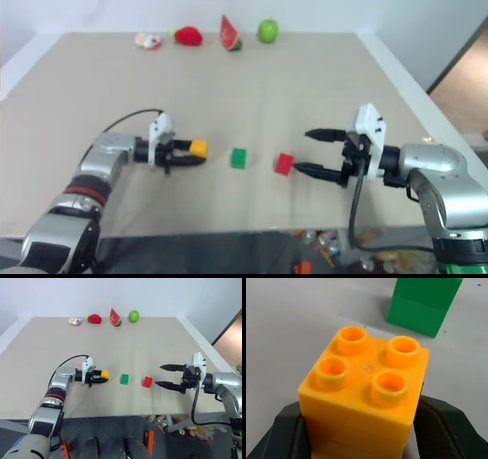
sensor-to-point at column 258, row 393 distance: 112 mm
the point at column 309, row 376 depth estimate: 77 mm
proximity winner the point at column 461, row 339 vs the studded yellow-orange cube at column 361, row 403: The studded yellow-orange cube at column 361, row 403
the point at column 425, row 455 z-depth: 86 mm
range to the point at column 359, row 448: 80 mm
distance camera to the point at column 361, row 347: 86 mm
